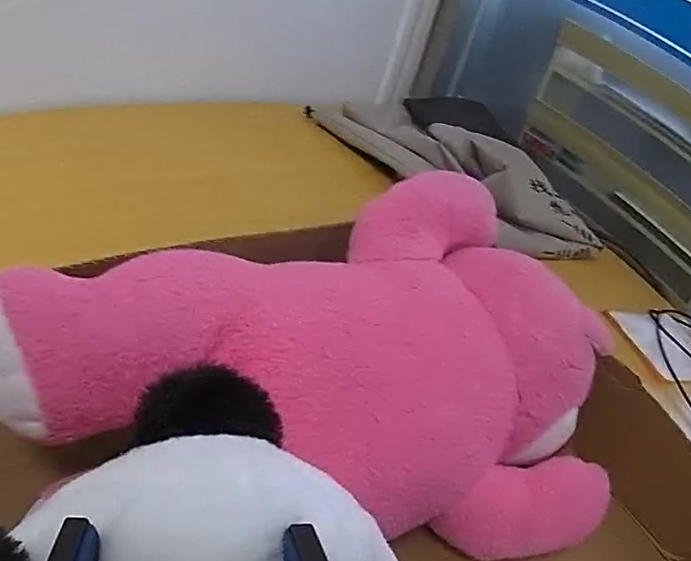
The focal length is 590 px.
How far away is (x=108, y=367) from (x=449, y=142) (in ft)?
2.069

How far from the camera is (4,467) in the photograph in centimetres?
24.2

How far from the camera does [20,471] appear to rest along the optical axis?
0.245 meters

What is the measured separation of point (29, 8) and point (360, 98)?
0.579 meters

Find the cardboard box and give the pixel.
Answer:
[688, 485]

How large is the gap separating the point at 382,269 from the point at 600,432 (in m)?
0.229

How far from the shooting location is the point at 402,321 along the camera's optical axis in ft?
0.946

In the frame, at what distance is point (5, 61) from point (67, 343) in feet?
1.705

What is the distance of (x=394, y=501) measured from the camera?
26.3 cm

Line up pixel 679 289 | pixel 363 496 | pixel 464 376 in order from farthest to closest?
pixel 679 289, pixel 464 376, pixel 363 496

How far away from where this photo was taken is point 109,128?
2.042ft

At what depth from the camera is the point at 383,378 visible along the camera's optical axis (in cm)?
26.6

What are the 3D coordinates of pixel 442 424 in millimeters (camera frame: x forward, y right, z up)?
(283, 50, -69)

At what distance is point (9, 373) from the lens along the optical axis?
193mm

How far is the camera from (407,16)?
3.089ft

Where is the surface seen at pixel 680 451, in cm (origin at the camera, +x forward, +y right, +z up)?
(36.3, 24.9, -10.5)

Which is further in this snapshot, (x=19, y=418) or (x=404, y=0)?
(x=404, y=0)

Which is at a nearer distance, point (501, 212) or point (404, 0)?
point (501, 212)

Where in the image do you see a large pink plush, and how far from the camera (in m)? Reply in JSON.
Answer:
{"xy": [306, 371], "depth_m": 0.247}
